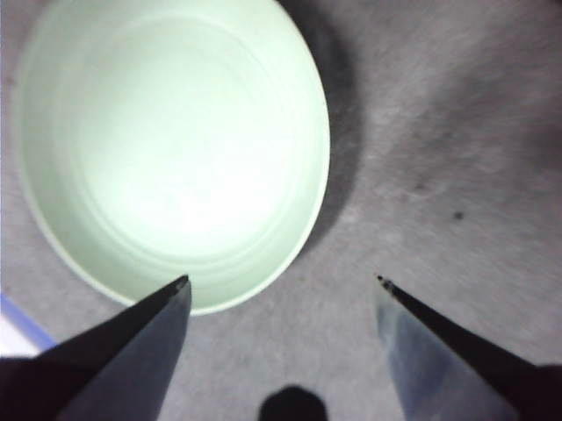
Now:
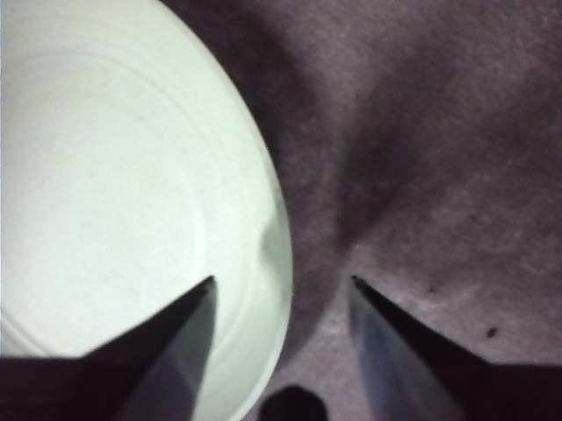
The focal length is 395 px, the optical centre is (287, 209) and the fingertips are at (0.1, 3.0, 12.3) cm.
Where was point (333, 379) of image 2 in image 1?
[347, 256]
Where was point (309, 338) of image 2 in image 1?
[332, 225]
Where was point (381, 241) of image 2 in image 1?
[386, 152]
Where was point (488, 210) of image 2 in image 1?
[457, 129]
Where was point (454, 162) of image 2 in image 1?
[436, 97]
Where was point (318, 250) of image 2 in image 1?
[343, 160]
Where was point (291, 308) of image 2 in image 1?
[321, 204]
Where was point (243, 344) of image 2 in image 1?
[280, 235]
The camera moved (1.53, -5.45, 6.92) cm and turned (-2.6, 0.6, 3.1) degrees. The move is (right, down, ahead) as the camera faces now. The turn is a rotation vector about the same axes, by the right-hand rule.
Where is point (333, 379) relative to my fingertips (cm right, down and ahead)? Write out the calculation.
In image 1: (347, 256)
Lens distortion: small
Corrected for the turn = (347, 256) rotated by (2.6, -0.6, -3.1) degrees = (344, 235)
Disparity in y = 235 - 379 = -144 px
Pixels from centre = 235 - 209 = 26 px
Depth = (focal length * move down - pixels from centre * move ahead) / disparity = (395 * (-5.45) - 26 * 6.92) / (-144) = (-2152.75 - 179.92) / (-144) = -2332.67 / (-144) = 16.2 cm
Right of the camera = (x - centre x) * depth / focal length = (333 - 287) * 16.2 / 395 = 1.9 cm
Down from the camera = (y - centre y) * depth / focal length = (379 - 209) * 16.2 / 395 = 7.0 cm
Offset = (right, down, depth) - fingertips = (1.9, 7.0, 16.2) - (0.1, 3.0, 12.3) = (1.8, 4.0, 3.9) cm
If I closed now, would that point be between the fingertips? no
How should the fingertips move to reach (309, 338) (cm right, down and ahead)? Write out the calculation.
In image 1: (332, 225)
Lens distortion: small
Corrected for the turn = (332, 225) rotated by (2.6, -0.6, -3.1) degrees = (328, 205)
Disparity in y = 205 - 338 = -133 px
Pixels from centre = 205 - 209 = -4 px
Depth = (focal length * move down - pixels from centre * move ahead) / disparity = (395 * (-5.45) - (-4) * 6.92) / (-133) = (-2152.75 - (-27.68)) / (-133) = -2125.07 / (-133) = 16.0 cm
Right of the camera = (x - centre x) * depth / focal length = (309 - 287) * 16.0 / 395 = 0.9 cm
Down from the camera = (y - centre y) * depth / focal length = (338 - 209) * 16.0 / 395 = 5.2 cm
Offset = (right, down, depth) - fingertips = (0.9, 5.2, 16.0) - (0.1, 3.0, 12.3) = (0.8, 2.2, 3.7) cm
If I closed now, would that point be between the fingertips? no
